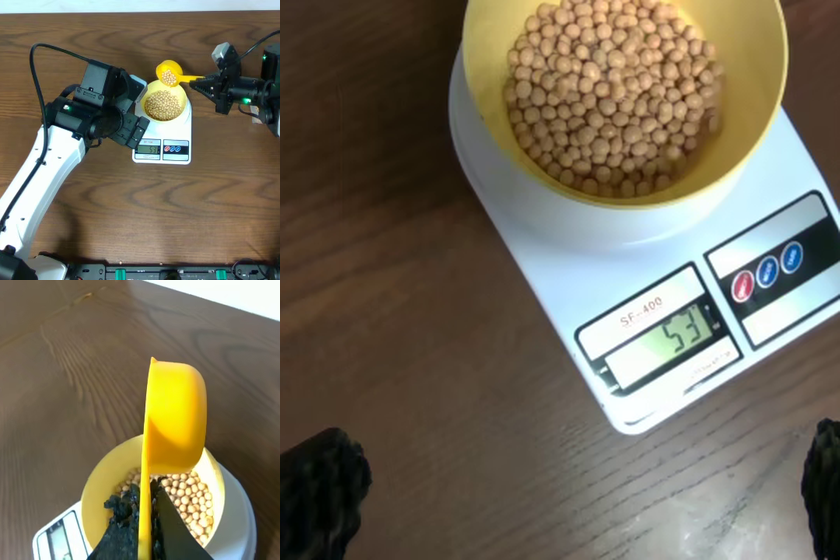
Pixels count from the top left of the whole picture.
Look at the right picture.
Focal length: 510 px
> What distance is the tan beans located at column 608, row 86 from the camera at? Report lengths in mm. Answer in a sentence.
I'd say 216 millimetres.
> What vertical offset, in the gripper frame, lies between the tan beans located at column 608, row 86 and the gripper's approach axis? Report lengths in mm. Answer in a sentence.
Nudge it 52 millimetres up.
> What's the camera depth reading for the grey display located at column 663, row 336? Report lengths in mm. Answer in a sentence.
It's roughly 244 millimetres from the lens.
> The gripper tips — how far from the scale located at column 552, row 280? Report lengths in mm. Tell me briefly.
Estimated at 147 millimetres.
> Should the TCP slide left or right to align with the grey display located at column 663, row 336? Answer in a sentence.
For the grey display located at column 663, row 336, it's right.
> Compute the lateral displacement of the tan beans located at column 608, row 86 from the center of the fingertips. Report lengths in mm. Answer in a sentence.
I'd say 9 millimetres right.
